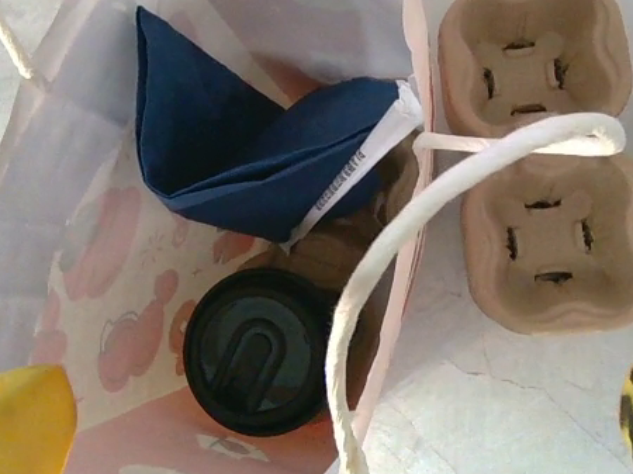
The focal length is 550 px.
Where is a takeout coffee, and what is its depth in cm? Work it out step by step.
Location: (262, 369)
Edges: (247, 435), (265, 267)
Size in the image = sqrt((265 - 247)**2 + (435 - 267)**2) = 169 px
Actual size ~ 8.7 cm
Depth = focal length * actual size / size in the image = 550 * 8.7 / 169 = 28.3 cm
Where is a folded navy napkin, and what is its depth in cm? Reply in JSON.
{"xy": [245, 149], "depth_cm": 26.2}
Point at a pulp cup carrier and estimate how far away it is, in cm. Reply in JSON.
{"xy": [543, 179], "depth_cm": 32.3}
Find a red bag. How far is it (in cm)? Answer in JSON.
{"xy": [76, 267], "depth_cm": 23.0}
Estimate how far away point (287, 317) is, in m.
0.291
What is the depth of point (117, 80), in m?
0.212
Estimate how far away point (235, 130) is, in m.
0.258
